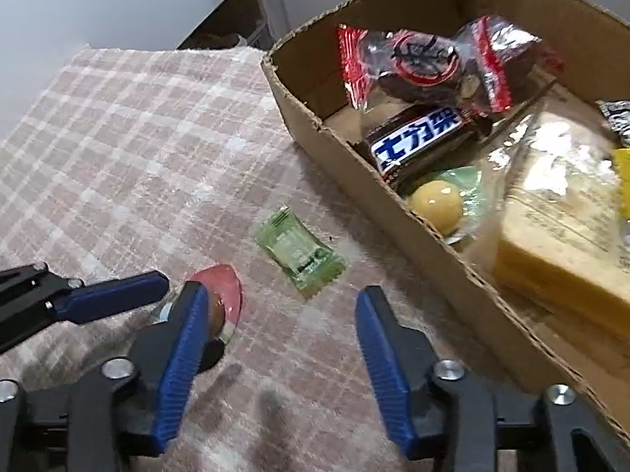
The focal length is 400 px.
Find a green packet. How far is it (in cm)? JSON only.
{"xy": [299, 250], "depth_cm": 19.3}
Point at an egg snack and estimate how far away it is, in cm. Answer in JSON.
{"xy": [224, 297], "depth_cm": 18.9}
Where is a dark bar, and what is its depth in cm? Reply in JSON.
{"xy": [423, 141], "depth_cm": 17.7}
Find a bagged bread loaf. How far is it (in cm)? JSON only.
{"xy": [591, 250], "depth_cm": 11.5}
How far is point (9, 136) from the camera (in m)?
0.370
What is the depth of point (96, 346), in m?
0.198
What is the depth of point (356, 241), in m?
0.191
